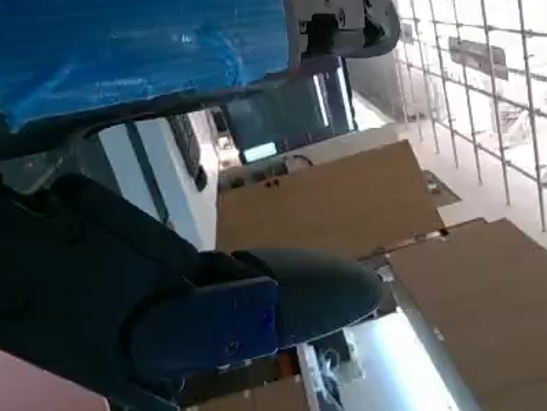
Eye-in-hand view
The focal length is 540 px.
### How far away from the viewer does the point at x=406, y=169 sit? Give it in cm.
356

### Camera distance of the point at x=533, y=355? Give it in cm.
242

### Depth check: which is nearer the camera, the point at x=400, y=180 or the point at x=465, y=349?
point at x=465, y=349

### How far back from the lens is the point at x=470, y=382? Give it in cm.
239

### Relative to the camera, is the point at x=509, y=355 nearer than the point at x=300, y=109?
Nope.

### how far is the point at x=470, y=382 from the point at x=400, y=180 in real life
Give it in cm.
149

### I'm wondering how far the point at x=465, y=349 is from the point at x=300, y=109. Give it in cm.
172

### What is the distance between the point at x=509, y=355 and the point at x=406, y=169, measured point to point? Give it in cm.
146

